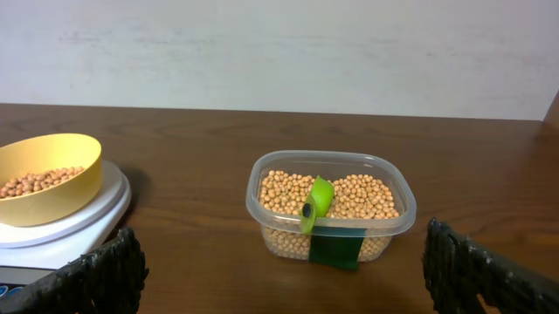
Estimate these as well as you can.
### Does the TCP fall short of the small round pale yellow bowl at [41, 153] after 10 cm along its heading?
yes

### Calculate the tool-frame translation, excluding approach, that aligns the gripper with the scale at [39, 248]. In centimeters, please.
22.7 cm left and 12.0 cm down

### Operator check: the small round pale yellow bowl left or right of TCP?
left

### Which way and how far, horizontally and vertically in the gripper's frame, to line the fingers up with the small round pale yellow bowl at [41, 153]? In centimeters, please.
27.2 cm left and 6.1 cm down

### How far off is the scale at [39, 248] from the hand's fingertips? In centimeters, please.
roughly 28.9 cm

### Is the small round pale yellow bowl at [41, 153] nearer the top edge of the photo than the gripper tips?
yes

